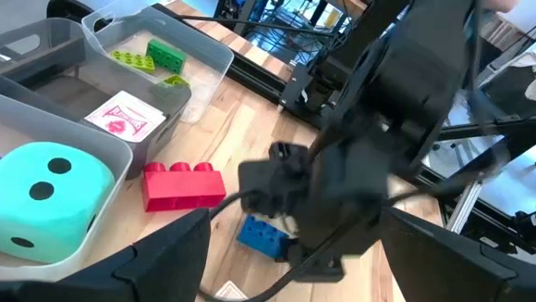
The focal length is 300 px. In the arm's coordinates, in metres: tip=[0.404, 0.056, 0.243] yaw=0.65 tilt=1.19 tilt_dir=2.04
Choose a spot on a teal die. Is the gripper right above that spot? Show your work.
Teal die: at (40, 189)
Spot straight below the gripper: below the picture
Gap right in the picture ≈ -0.143 m
Gap up in the picture ≈ 0.094 m
Picture right, in the arm's axes = (cos(yaw), sin(yaw)) = (cos(0.65), sin(0.65)) = (0.796, 0.605)
Picture up, in the arm's axes = (-sin(yaw), cos(yaw)) = (-0.605, 0.796)
Move = gap right * picture right + gap up * picture up = -0.143 * (0.796, 0.605) + 0.094 * (-0.605, 0.796) = (-0.171, -0.012) m
New position = tip + move = (0.404, 0.056) + (-0.171, -0.012) = (0.233, 0.044) m
Distance to move = sqrt((-0.171)^2 + (-0.012)^2) = 0.171 m
Lined up (within 0.02 m)? 0.171 >= 0.02, so no
